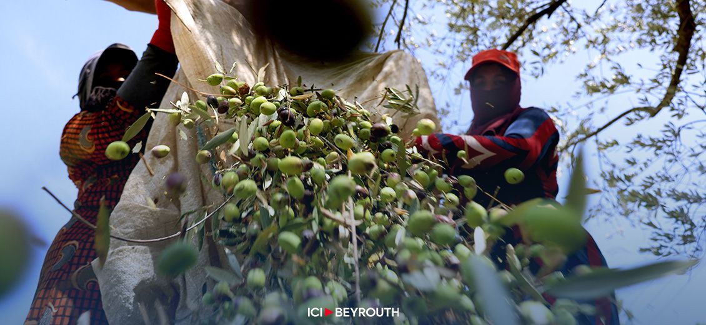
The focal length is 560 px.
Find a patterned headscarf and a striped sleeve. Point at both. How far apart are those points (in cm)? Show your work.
Patterned headscarf: pixel (94, 70), depth: about 191.1 cm
Striped sleeve: pixel (502, 147), depth: about 157.0 cm
Difference in the image plane: about 132.9 cm
Depth difference = 191.1 - 157.0 = 34.1 cm
Distance = sqrt(difference in the image plane^2 + depth difference^2) = sqrt(132.9^2 + 34.1^2) = 137.2 cm
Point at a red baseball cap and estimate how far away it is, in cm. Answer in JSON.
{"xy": [495, 58], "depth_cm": 198.2}
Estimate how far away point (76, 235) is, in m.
1.641
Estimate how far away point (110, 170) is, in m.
1.702
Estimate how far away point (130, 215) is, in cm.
127.4
